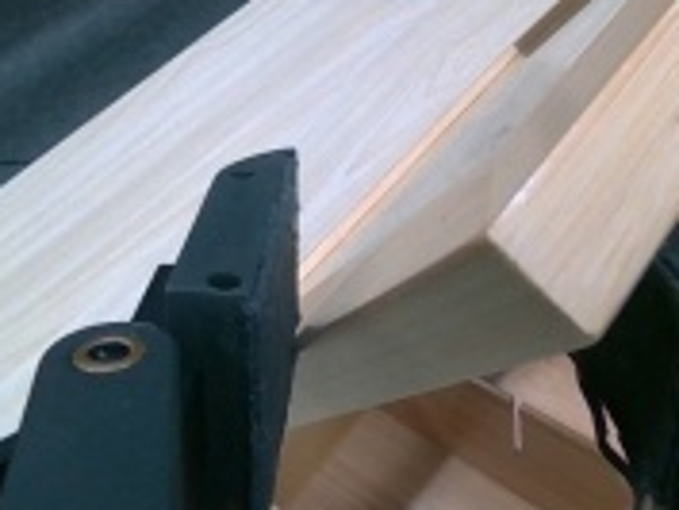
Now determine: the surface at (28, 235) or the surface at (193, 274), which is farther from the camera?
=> the surface at (28, 235)
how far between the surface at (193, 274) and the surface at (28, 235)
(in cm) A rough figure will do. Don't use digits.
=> forty-one centimetres
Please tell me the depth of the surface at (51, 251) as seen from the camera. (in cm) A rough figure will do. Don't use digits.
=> forty-five centimetres
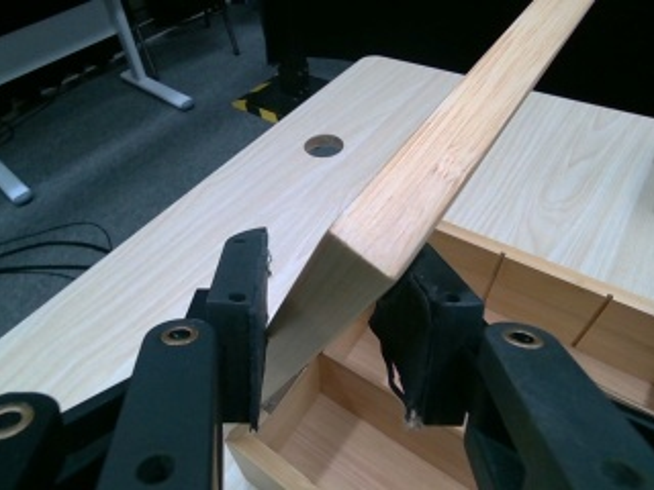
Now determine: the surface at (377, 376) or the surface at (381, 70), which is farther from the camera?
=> the surface at (381, 70)
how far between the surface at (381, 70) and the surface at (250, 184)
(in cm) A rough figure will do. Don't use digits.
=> thirty-three centimetres
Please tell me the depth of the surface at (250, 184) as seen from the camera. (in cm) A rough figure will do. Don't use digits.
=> fifty-two centimetres
